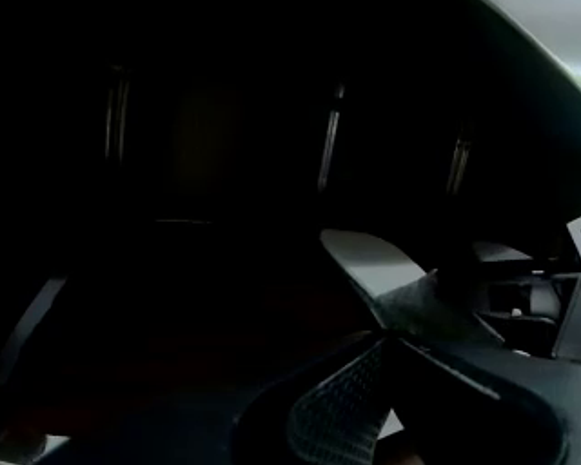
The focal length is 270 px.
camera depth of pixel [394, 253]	35.7 centimetres
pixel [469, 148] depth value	54.4 centimetres
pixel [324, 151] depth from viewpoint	49.5 centimetres
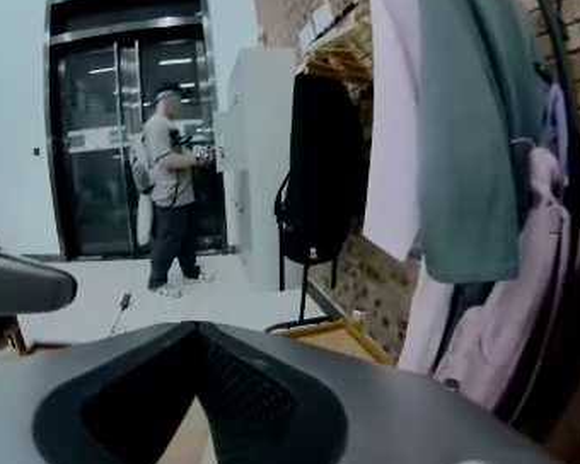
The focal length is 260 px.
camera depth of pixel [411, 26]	34.8 centimetres
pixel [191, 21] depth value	204.6 centimetres
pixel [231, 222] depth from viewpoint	269.5 centimetres
